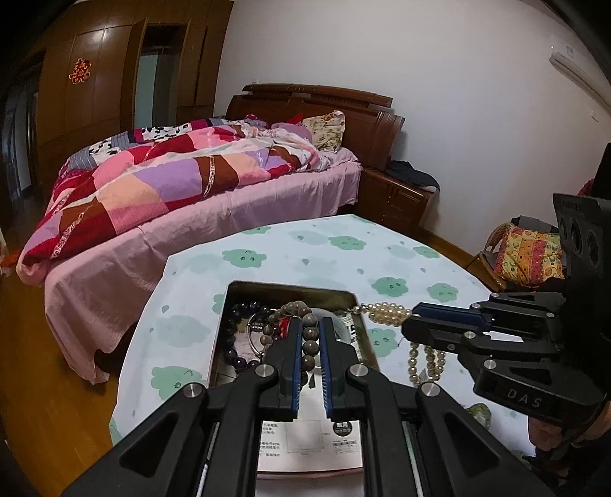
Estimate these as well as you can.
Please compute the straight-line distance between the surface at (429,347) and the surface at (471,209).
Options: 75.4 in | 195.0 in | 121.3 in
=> 75.4 in
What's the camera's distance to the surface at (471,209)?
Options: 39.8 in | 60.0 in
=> 60.0 in
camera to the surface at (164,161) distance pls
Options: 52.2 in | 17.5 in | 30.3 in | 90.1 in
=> 30.3 in
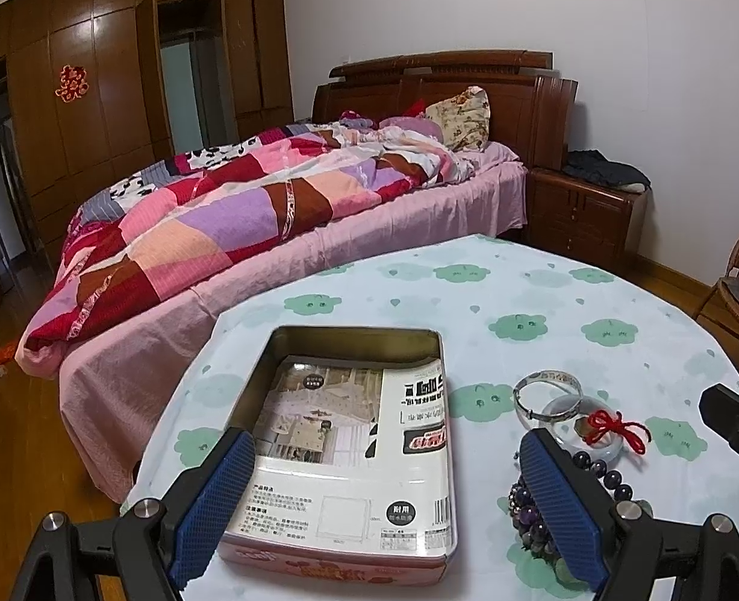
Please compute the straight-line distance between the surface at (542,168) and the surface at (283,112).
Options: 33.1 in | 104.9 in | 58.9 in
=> 104.9 in
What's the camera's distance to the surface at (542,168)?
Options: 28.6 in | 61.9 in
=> 61.9 in
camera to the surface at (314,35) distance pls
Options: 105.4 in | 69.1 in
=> 105.4 in
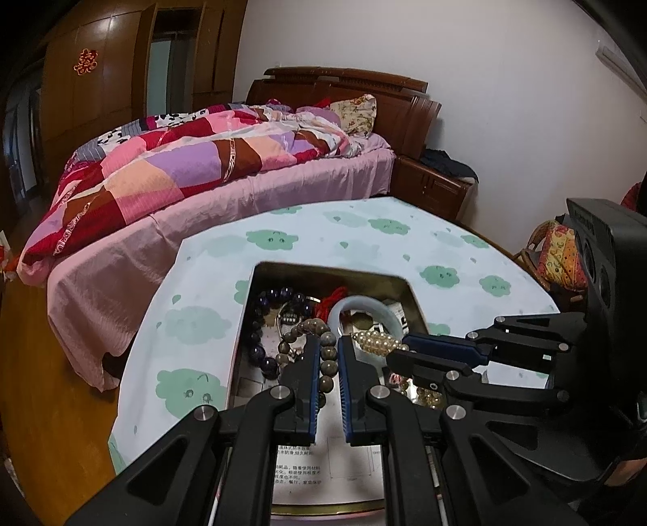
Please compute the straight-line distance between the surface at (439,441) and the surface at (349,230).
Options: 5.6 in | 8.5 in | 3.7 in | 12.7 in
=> 12.7 in
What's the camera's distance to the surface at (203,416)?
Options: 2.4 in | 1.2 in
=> 2.4 in
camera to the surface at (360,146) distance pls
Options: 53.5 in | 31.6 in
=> 53.5 in
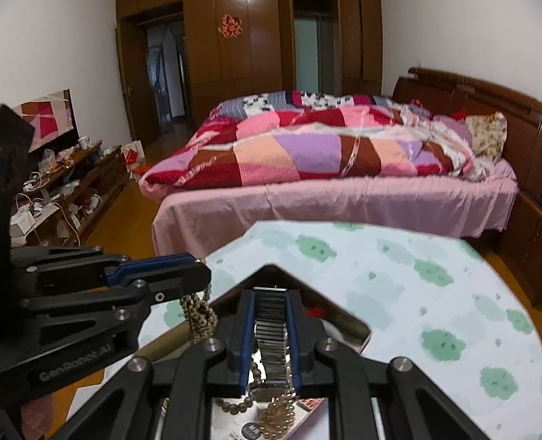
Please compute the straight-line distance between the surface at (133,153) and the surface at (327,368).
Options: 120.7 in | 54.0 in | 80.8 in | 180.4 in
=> 120.7 in
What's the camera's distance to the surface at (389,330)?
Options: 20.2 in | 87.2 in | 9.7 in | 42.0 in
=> 9.7 in
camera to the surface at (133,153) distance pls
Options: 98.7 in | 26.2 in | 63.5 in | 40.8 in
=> 98.7 in
